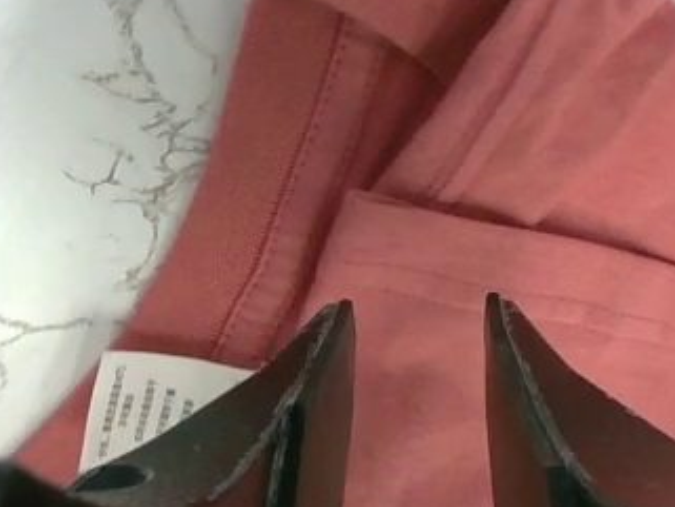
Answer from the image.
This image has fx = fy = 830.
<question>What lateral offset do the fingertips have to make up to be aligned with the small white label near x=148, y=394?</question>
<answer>left by 5.5 centimetres</answer>
